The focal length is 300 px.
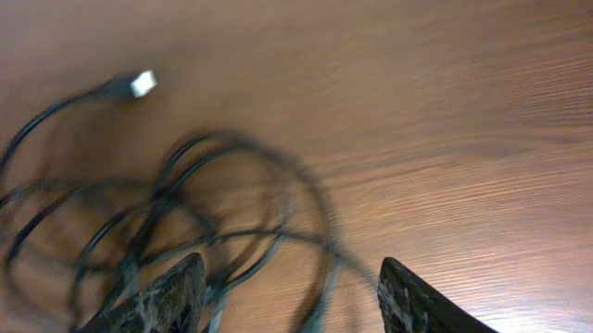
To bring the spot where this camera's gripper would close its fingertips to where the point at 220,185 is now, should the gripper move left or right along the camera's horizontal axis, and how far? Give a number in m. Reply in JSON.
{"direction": "left", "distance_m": 0.060}

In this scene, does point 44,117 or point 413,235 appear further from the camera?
point 44,117

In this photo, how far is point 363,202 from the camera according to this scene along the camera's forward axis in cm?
23.4

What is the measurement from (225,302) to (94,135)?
18.9 cm

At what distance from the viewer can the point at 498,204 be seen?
0.738 ft

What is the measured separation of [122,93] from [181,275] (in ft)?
0.86

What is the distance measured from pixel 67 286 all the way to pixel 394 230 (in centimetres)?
25.9

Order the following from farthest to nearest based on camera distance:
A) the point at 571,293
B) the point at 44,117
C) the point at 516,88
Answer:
the point at 44,117 → the point at 516,88 → the point at 571,293

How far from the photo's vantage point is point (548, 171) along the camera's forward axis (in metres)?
0.23

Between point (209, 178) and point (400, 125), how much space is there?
165mm

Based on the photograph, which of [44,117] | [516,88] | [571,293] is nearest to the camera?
[571,293]

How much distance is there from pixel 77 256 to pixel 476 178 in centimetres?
32.4

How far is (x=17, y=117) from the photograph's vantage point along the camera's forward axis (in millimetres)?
284

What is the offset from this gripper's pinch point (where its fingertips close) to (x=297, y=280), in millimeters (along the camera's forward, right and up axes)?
(127, 3, -51)

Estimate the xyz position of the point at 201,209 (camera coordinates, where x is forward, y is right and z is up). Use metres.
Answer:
(0.243, -0.075, -0.036)

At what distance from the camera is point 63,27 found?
0.31 meters

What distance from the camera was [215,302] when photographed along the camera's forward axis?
0.730 feet

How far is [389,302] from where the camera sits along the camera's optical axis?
0.280 feet

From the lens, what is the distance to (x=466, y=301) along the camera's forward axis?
0.21 metres

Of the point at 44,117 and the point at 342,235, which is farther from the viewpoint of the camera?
the point at 44,117

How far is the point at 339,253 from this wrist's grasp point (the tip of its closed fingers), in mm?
138

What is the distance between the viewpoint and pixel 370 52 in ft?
0.89

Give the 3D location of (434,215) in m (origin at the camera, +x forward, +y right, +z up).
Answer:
(0.227, 0.106, -0.038)

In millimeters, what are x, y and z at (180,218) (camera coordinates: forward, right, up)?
(243, -92, -43)

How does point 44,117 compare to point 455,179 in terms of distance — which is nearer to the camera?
point 455,179

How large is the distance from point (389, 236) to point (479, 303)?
2.93 inches

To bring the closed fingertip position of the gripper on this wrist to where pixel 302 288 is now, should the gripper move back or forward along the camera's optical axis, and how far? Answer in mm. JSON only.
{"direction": "forward", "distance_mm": 126}
